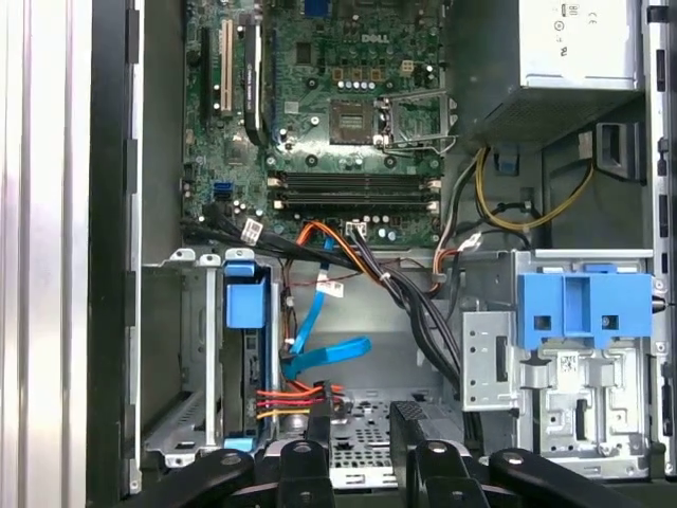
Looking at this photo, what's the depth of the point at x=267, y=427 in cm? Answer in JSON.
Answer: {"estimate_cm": 26.2}
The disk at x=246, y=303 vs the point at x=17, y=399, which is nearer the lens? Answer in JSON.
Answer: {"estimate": "disk at x=246, y=303"}
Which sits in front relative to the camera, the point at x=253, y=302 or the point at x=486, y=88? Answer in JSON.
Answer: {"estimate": "point at x=253, y=302"}
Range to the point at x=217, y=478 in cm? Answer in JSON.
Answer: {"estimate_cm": 9.8}
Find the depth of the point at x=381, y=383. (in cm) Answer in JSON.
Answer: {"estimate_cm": 41.5}
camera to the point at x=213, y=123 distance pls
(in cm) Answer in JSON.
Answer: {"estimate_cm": 39.3}
